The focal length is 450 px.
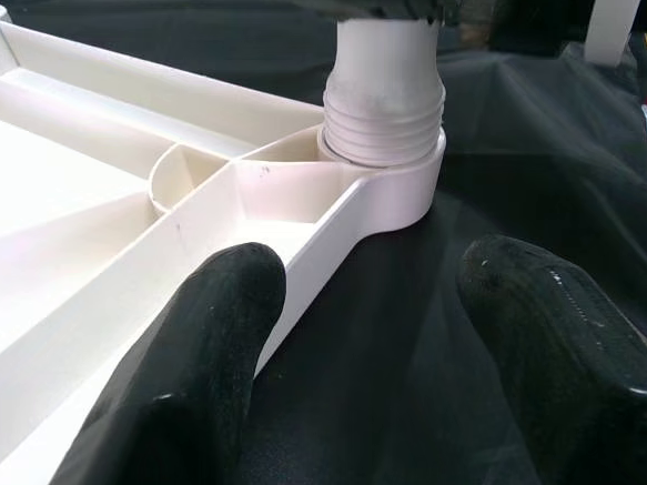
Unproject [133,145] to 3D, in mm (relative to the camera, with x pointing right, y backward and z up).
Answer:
(-91, -218, 46)

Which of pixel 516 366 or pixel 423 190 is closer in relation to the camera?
pixel 516 366

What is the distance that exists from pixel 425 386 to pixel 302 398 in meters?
0.040

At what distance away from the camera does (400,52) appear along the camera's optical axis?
5.94 inches

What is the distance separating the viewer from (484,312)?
8.7 centimetres

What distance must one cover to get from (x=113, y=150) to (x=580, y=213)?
0.225 m

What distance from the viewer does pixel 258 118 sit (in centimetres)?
23.6

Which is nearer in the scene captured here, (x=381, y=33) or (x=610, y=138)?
(x=381, y=33)

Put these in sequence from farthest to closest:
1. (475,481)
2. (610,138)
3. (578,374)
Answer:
(610,138)
(475,481)
(578,374)

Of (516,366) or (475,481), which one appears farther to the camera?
(475,481)

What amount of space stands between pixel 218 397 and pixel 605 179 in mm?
219

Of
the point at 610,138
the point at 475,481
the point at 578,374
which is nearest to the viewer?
the point at 578,374

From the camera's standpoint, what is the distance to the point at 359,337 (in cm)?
16.2

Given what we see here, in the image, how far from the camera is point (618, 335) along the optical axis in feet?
0.201

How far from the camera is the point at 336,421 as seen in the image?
0.464ft

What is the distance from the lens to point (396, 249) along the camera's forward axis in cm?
19.2

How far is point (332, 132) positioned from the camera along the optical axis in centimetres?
18.0

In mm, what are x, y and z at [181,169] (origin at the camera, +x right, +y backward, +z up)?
(-60, -192, 31)

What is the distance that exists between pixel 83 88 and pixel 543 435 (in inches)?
13.13

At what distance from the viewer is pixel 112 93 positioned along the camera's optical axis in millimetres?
291

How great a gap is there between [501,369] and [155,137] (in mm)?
179

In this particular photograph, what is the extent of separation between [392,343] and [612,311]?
9.8 cm

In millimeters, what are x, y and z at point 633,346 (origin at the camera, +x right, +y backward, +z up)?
(41, -60, -14)
